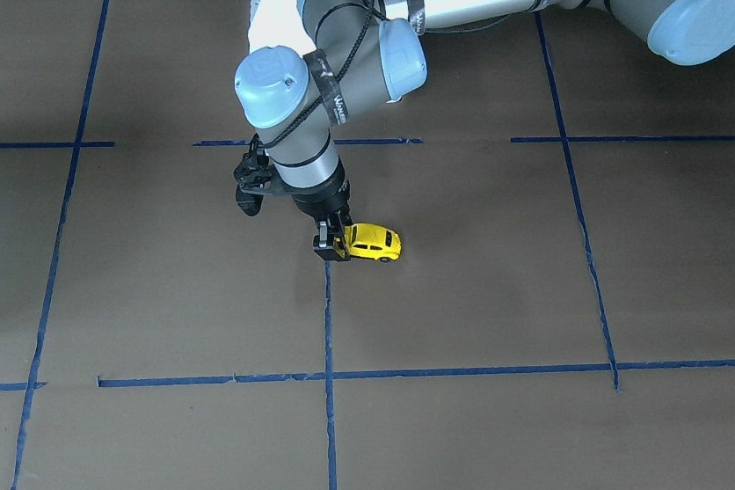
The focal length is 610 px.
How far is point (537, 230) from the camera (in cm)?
94.5
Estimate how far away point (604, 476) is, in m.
0.792
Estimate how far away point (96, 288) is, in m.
0.874
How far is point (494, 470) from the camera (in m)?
0.790
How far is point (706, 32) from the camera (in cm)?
68.4
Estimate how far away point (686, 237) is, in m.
0.954
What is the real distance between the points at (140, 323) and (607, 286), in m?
0.685
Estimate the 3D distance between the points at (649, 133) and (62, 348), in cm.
98.2
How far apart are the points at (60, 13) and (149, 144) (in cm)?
34.1
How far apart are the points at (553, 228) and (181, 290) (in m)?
0.574
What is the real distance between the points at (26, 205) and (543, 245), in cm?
79.0
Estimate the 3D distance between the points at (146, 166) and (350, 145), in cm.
32.7
